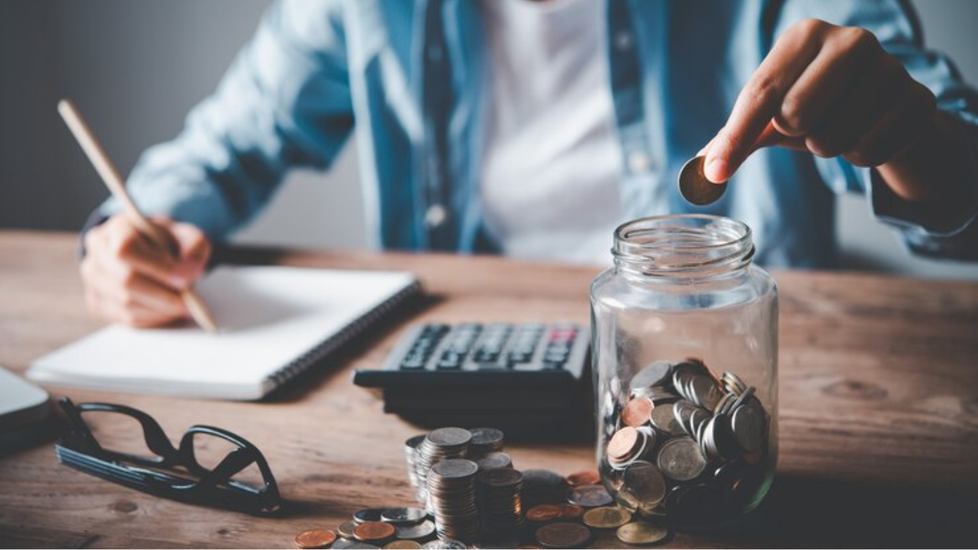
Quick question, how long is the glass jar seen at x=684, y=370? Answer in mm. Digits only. 137
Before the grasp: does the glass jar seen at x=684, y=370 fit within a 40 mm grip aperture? no
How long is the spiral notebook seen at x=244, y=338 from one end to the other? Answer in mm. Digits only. 234
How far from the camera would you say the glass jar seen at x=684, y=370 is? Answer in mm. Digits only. 669
